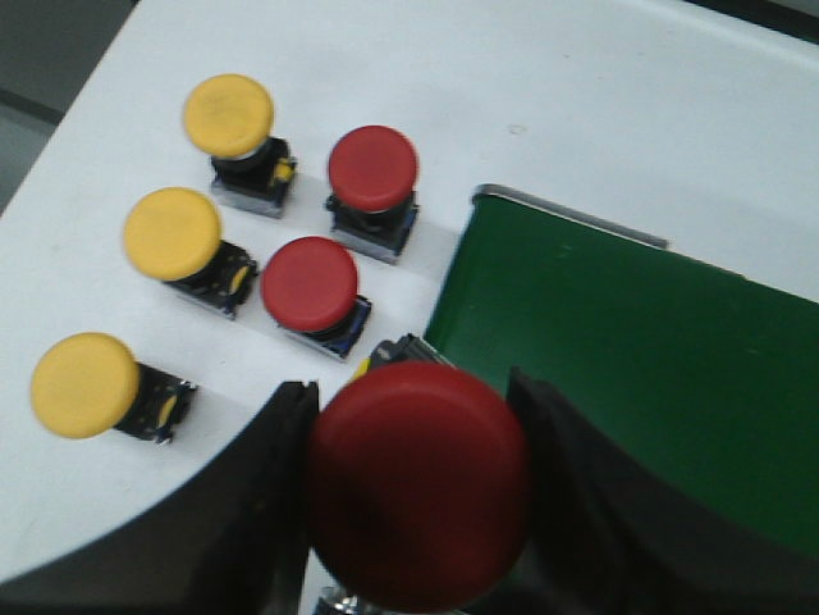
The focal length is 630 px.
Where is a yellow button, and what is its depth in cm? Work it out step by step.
Pixel: (86, 378)
Edges: (49, 350), (120, 420)
Size in the image = √((120 − 49)² + (420 − 350)²) = 100 px
Actual size ≈ 3.7 cm
Depth = focal length × actual size / size in the image = 630 × 3.7 / 100 = 23.3 cm
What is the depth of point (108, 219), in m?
0.326
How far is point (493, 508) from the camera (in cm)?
10.0
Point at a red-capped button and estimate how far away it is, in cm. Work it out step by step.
Pixel: (419, 487)
Edges: (305, 487), (530, 487)
Size in the image = 530 − 305 = 225 px
Actual size ≈ 3.7 cm
Depth = focal length × actual size / size in the image = 630 × 3.7 / 225 = 10.4 cm
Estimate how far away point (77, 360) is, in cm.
23.0
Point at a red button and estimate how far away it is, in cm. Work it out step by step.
Pixel: (374, 160)
Edges: (329, 169), (417, 169)
Size in the image = 417 − 329 = 88 px
Actual size ≈ 3.6 cm
Depth = focal length × actual size / size in the image = 630 × 3.6 / 88 = 25.8 cm
